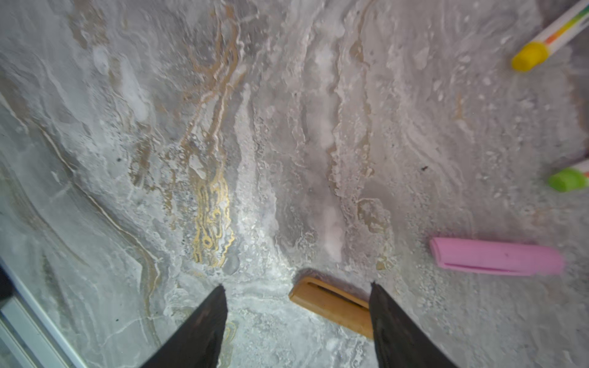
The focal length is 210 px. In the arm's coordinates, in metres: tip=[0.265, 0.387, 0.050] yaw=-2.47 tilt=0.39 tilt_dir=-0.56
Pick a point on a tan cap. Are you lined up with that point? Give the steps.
Tan cap: at (331, 307)
Spot straight below the gripper: (302, 257)
Gap right in the picture ≈ 0.018 m
Gap up in the picture ≈ -0.024 m
Picture right, in the arm's axes = (cos(yaw), sin(yaw)) = (cos(-2.47), sin(-2.47)) = (-0.783, -0.622)
Picture up, in the arm's axes = (-sin(yaw), cos(yaw)) = (0.622, -0.783)
Move = gap right × picture right + gap up × picture up = 0.018 × (-0.783, -0.622) + (-0.024) × (0.622, -0.783) = (-0.029, 0.008) m
Target = tip + move = (0.265, 0.387) + (-0.029, 0.008) = (0.236, 0.395) m
Length of the move = √((-0.029)² + 0.008²) = 0.030 m
Lined up (within 0.02 m)? 0.030 ≥ 0.02, so no
